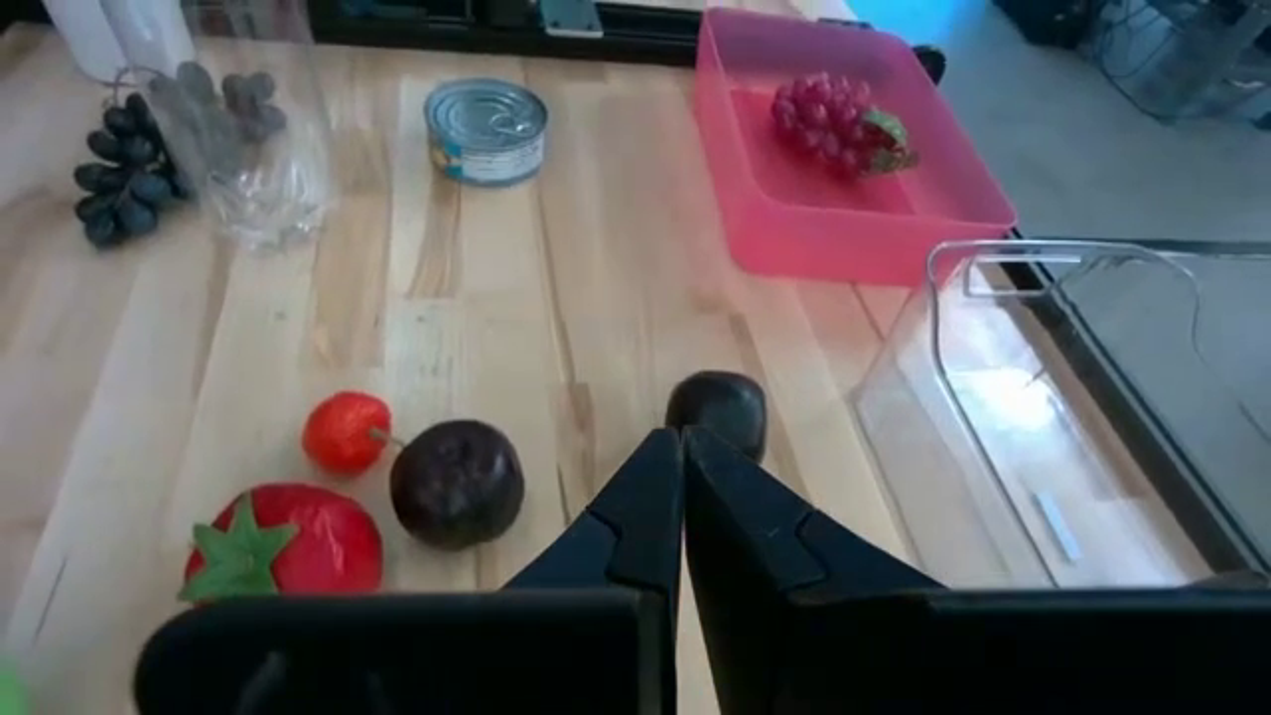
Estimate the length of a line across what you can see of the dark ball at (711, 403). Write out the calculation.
Actual span ≈ 4.9 cm
Edge pixels: (673, 387), (767, 426)
Span in the image = √((767 − 673)² + (426 − 387)²) = 102 px
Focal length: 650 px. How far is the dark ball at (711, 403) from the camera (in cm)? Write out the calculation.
Distance = focal length × actual span / span in the image = 650 × 4.9 / 102 = 31.2 cm
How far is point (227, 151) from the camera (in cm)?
34.0
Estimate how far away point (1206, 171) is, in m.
2.459
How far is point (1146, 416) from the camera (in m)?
0.405
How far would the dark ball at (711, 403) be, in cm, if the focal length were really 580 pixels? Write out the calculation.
Distance = focal length × actual span / span in the image = 580 × 4.9 / 102 = 27.9 cm
